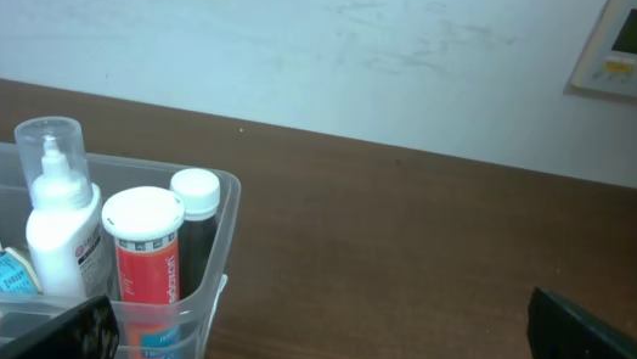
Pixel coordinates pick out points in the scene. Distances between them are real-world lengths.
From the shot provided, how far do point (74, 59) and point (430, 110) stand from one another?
55.1 cm

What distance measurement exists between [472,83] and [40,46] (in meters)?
0.65

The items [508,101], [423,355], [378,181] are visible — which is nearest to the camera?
[423,355]

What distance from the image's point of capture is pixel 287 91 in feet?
1.96

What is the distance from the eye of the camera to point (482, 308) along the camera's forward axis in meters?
0.35

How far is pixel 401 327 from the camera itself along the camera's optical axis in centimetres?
31.7

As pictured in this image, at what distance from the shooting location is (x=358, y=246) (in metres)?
0.40

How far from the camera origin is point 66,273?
8.35 inches

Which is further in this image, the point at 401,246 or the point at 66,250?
the point at 401,246

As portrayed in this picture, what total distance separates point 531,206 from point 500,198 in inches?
1.67

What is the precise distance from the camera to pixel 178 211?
176mm

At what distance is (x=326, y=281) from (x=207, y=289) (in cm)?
17.0

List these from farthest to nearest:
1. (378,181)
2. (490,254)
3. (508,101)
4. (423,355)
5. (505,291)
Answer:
(508,101) → (378,181) → (490,254) → (505,291) → (423,355)

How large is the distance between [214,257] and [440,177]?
0.42 meters

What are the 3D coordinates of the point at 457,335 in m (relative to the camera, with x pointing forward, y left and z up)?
(0.321, -0.112, -0.125)

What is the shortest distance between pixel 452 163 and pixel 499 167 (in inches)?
3.11

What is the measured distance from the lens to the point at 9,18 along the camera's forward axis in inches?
22.23

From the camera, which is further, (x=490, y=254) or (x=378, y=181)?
(x=378, y=181)

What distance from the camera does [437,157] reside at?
61.9 cm

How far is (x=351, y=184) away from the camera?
503mm

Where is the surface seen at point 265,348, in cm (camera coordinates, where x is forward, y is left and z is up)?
(28.1, 3.8, -12.0)

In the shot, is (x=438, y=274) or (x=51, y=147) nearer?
(x=51, y=147)

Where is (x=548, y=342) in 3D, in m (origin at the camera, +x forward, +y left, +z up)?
(0.081, -0.046, -0.033)
